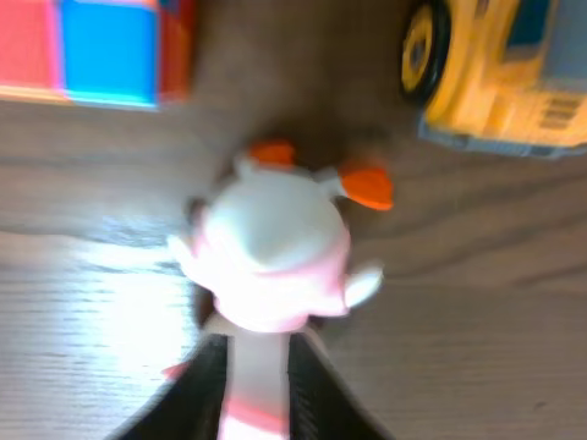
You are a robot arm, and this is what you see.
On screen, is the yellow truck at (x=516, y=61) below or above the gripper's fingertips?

The yellow truck at (x=516, y=61) appears above the gripper's fingertips in the camera image.

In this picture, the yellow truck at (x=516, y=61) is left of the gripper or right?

Right, judging by the image.

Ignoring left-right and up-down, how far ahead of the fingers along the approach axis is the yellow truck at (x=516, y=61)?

The yellow truck at (x=516, y=61) is 3.1 centimetres ahead.

